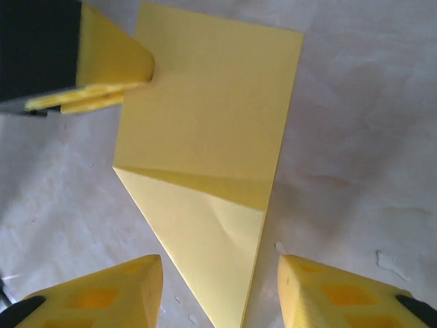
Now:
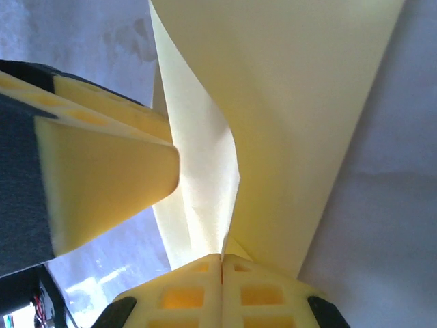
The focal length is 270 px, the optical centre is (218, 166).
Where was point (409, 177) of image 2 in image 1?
[330, 177]
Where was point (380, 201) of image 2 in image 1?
[317, 188]
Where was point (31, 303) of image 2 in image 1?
out of view
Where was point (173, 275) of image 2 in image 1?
on the gripper
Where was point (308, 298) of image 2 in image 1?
on the gripper
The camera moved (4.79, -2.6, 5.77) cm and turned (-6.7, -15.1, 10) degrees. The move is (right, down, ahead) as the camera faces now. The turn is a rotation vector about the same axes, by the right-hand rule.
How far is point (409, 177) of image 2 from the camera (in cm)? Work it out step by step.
Same point in image 1: (330, 177)
Lens distortion: small
Without the rotation = (330, 177) rotated by (6.7, 15.1, -10) degrees = (424, 114)
Disparity in y = 114 - 177 = -63 px
Pixels from centre = 114 - 166 = -52 px
Depth = (focal length × move down - pixels from centre × move ahead) / disparity = (270 × (-2.6) - (-52) × 5.77) / (-63) = (-702 - (-300.04)) / (-63) = -401.96 / (-63) = 6.4 cm
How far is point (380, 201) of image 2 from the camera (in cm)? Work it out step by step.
Same point in image 1: (317, 188)
Lens distortion: small
Without the rotation = (317, 188) rotated by (6.7, 15.1, -10) degrees = (408, 130)
Disparity in y = 130 - 201 = -71 px
Pixels from centre = 130 - 166 = -36 px
Depth = (focal length × move down - pixels from centre × move ahead) / disparity = (270 × (-2.6) - (-36) × 5.77) / (-71) = (-702 - (-207.72)) / (-71) = -494.28 / (-71) = 7.0 cm
